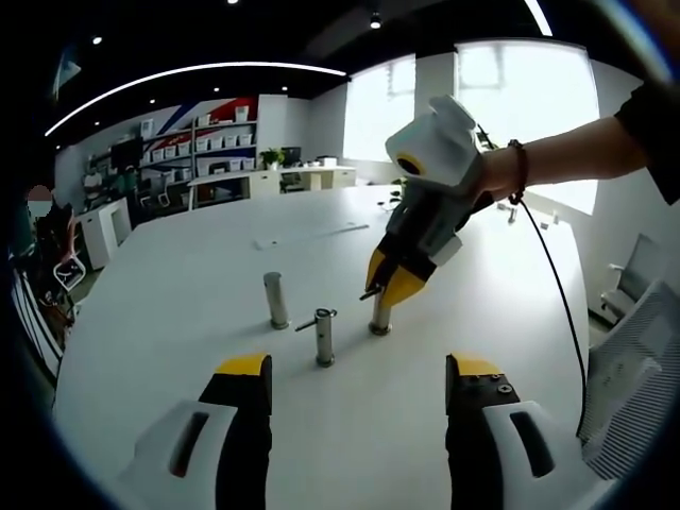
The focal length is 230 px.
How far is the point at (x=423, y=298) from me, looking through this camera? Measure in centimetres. I'd say 30.9 cm.
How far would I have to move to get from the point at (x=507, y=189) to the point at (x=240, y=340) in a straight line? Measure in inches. 12.9 in or so.
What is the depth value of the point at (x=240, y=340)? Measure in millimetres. The point at (x=240, y=340) sits about 215 mm away.
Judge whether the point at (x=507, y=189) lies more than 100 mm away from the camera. yes
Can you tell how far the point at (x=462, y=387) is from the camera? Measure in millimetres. 71 mm.
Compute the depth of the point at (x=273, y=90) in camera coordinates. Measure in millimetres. 4209 mm, roughly.
